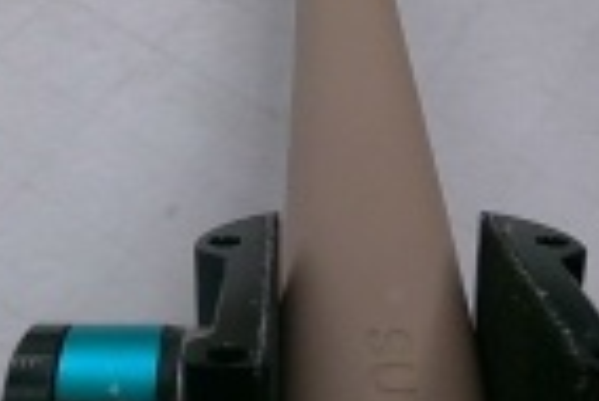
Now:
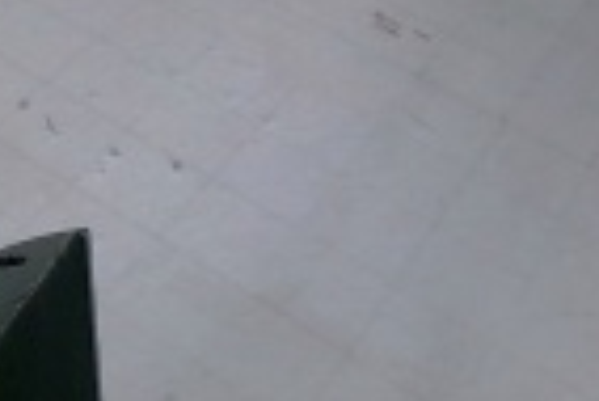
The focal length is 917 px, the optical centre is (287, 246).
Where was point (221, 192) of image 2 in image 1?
[224, 4]
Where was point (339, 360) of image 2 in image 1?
hidden
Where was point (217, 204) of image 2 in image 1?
[220, 16]
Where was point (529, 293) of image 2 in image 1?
[558, 111]
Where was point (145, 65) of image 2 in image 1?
out of view
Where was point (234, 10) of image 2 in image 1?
out of view
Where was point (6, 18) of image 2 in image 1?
out of view
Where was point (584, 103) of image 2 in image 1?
out of view
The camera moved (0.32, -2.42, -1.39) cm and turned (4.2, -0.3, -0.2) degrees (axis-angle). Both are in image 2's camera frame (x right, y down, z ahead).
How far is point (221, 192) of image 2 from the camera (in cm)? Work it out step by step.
Match in image 1: (224, 4)
Lens distortion: small
Without the rotation = (224, 4) rotated by (-4.2, 0.3, 0.2) degrees = (231, 75)
Parallax in y = 75 − 192 = -117 px
Pixels from centre = 75 − 246 = -171 px
Depth = (focal length × move down − pixels from centre × move ahead) ÷ parallax = (917 × (-2.42) − (-171) × (-1.39)) ÷ (-117) = (-2219.14 − 237.69) ÷ (-117) = -2456.83 ÷ (-117) = 21.0 cm
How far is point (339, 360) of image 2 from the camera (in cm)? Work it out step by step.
Match in image 1: hidden, so can't triangulate
Estimated depth ≈ 18.7 cm
